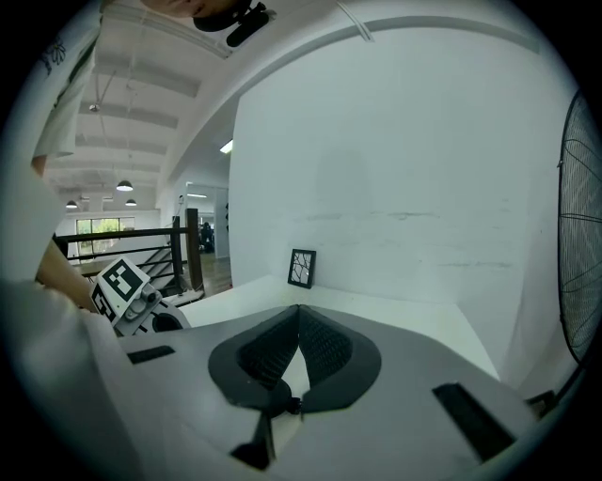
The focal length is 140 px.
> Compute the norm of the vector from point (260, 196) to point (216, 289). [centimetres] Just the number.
223.4
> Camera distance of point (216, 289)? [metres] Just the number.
2.196
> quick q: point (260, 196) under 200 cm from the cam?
Yes.
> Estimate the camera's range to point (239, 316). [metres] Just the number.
0.362
